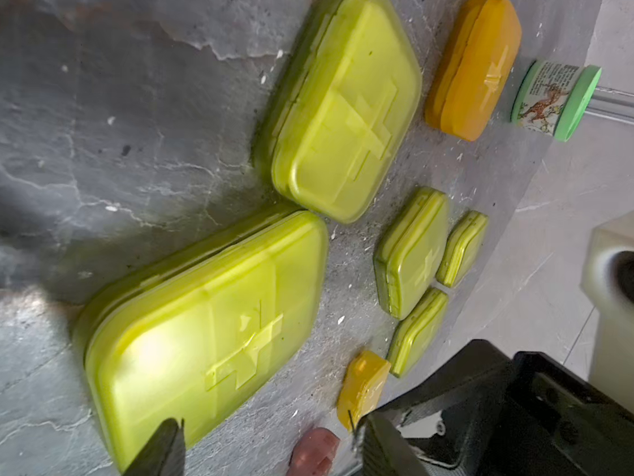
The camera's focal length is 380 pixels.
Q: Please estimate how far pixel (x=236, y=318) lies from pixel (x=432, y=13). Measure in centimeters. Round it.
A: Close to 17 cm.
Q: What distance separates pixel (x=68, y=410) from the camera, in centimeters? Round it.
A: About 11 cm.
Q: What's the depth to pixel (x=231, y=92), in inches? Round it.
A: About 4 in from the camera.
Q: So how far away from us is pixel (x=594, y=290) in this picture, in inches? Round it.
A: Somewhere near 5 in.
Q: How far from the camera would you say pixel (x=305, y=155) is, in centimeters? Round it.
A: The camera is 12 cm from pixel (x=305, y=155).
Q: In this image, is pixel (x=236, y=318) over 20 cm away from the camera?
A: no
